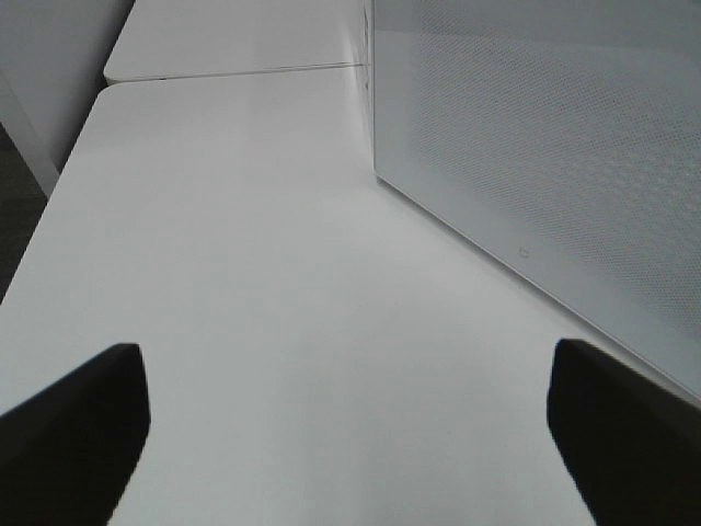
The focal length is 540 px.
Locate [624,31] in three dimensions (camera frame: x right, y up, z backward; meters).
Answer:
(0.135, 0.102, -0.267)

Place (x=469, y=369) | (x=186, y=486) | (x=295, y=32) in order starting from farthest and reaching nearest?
(x=295, y=32) > (x=469, y=369) > (x=186, y=486)

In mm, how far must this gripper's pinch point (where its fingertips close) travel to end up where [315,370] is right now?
280

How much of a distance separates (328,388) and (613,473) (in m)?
0.298

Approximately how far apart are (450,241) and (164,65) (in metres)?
0.461

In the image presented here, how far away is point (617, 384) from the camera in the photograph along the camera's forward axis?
3.79 inches

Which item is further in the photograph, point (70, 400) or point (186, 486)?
point (186, 486)

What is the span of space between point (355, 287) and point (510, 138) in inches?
6.65

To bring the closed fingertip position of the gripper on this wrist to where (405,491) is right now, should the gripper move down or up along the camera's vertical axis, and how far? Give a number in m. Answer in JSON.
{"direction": "down", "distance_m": 0.122}

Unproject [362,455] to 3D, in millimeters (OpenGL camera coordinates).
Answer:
(9, -139, -349)

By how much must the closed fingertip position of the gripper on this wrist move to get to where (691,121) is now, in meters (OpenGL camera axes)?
(0.166, 0.089, -0.143)

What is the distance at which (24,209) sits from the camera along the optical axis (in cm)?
162.3

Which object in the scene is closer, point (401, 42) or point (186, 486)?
point (186, 486)

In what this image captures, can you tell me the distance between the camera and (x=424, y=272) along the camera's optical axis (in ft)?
1.471

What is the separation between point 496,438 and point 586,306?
116mm

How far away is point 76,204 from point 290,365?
29.0cm

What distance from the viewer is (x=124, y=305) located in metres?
0.444

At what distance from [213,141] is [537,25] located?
15.03 inches

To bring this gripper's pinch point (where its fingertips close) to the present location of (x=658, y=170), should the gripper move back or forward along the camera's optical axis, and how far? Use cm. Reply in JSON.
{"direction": "forward", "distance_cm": 17.0}

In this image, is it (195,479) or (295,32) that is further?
(295,32)

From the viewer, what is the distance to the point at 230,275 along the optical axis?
0.458 metres

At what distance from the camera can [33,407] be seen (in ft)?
0.293

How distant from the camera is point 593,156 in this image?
0.318 m

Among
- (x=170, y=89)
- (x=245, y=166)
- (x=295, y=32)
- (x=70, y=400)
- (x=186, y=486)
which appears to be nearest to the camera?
(x=70, y=400)

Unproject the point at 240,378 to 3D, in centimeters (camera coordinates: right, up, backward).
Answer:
(-7.8, -10.1, -39.2)

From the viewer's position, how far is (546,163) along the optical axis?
34.8 cm

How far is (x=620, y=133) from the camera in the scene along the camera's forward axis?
29.7 cm
